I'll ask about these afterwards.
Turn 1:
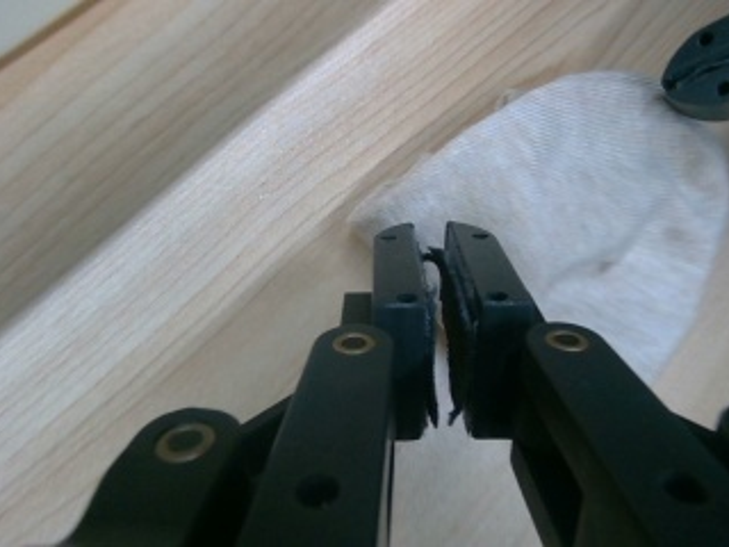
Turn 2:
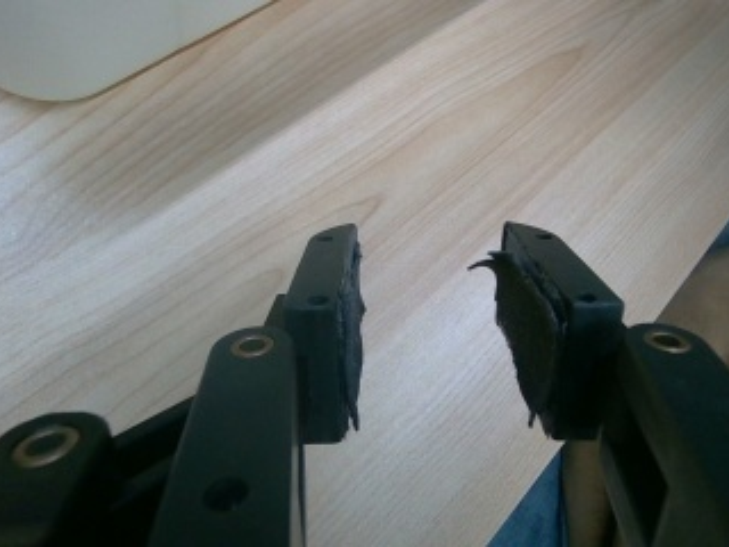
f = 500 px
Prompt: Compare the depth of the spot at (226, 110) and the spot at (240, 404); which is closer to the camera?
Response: the spot at (240, 404)

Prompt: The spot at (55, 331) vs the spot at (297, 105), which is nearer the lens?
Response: the spot at (55, 331)

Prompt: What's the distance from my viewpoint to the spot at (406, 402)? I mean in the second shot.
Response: about 18.2 centimeters

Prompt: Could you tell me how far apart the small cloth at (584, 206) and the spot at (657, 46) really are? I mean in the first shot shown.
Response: about 7.8 centimeters

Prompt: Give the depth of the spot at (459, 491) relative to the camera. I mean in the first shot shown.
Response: about 12.7 centimeters

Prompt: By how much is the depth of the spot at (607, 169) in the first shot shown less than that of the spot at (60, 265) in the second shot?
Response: 3.5 centimeters

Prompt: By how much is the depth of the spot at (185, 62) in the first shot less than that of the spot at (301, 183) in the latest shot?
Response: 6.3 centimeters

